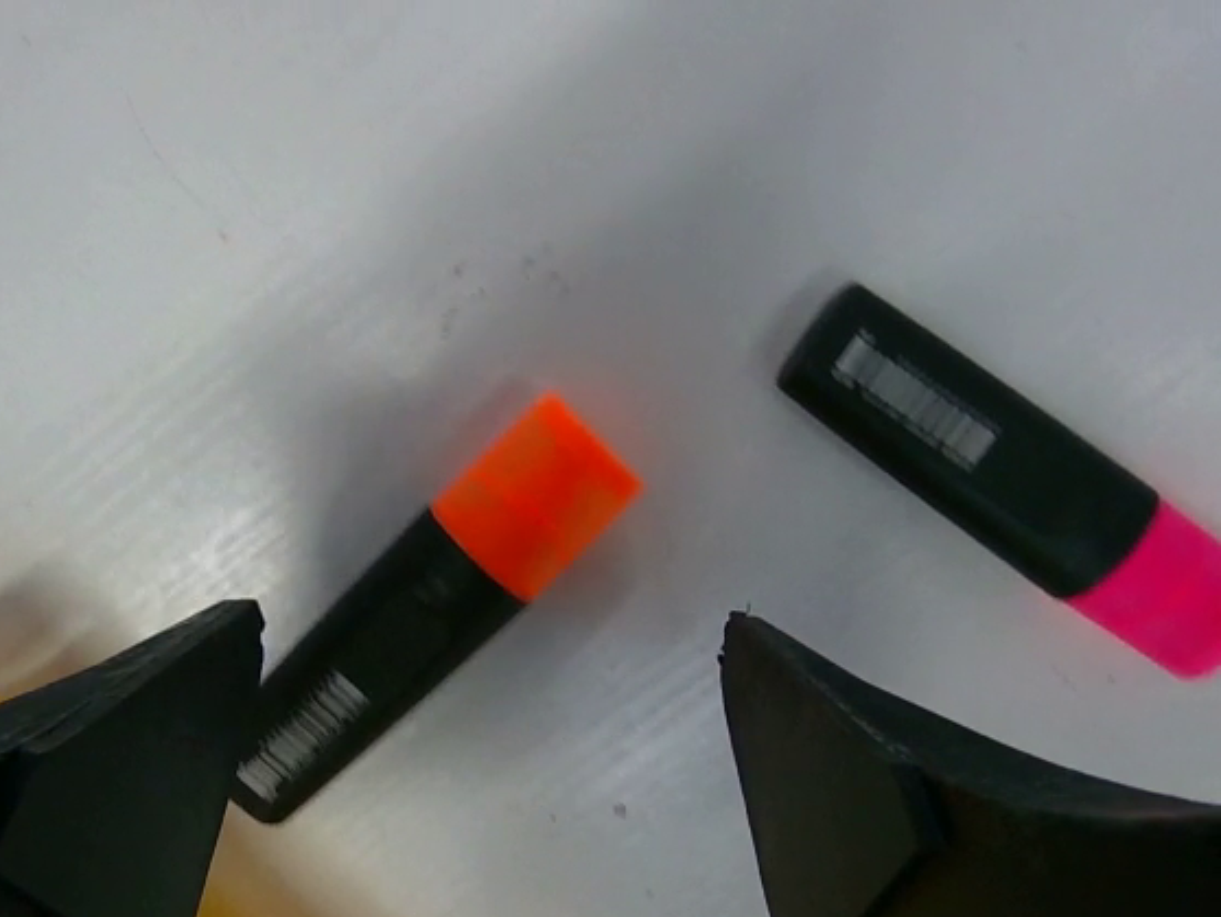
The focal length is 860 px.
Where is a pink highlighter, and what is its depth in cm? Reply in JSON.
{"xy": [942, 425], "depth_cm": 15.8}
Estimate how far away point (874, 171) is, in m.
0.16
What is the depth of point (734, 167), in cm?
16.1
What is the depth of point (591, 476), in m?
0.16
